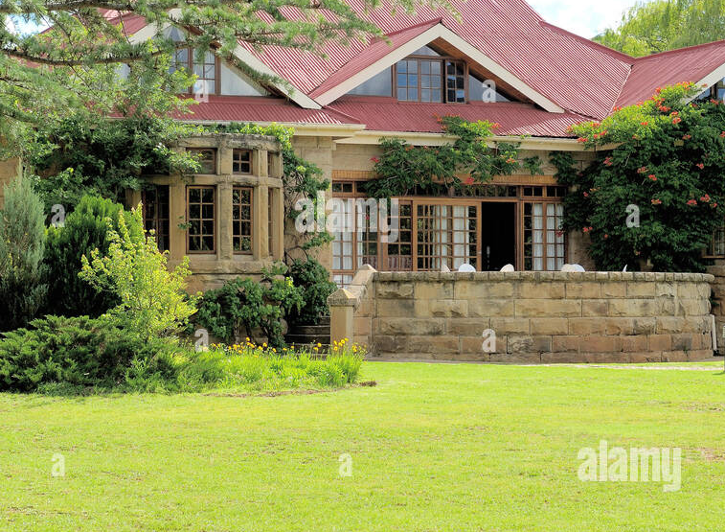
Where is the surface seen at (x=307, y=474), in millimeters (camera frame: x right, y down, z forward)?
(-454, 1734, 9602)

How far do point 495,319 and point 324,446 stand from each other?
10.5 metres

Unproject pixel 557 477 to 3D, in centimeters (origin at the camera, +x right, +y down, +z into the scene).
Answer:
(161, 175, 958)

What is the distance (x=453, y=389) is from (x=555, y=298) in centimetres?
591

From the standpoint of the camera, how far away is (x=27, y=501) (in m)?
8.41

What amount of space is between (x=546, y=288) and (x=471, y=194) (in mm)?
5154

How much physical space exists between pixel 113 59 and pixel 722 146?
62.2ft

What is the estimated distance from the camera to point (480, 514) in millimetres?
8151

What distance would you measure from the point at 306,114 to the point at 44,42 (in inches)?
580

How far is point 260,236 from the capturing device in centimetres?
2183

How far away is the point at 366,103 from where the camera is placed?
2596 centimetres

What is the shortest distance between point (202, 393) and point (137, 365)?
1136 millimetres

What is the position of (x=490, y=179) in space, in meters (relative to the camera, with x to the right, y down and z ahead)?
(2.81, -1.89, 25.41)

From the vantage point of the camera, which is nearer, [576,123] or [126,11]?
[126,11]

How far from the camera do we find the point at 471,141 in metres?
24.8

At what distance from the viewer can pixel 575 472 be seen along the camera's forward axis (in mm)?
9836

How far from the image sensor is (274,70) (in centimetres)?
2463

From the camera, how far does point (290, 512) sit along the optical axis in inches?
321

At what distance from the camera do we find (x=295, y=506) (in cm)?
832

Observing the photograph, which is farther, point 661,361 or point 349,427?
point 661,361

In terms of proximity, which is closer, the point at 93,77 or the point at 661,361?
the point at 93,77

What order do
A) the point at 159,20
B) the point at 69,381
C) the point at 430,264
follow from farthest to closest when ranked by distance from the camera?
1. the point at 430,264
2. the point at 69,381
3. the point at 159,20

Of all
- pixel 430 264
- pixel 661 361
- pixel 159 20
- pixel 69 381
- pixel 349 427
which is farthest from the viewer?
pixel 430 264
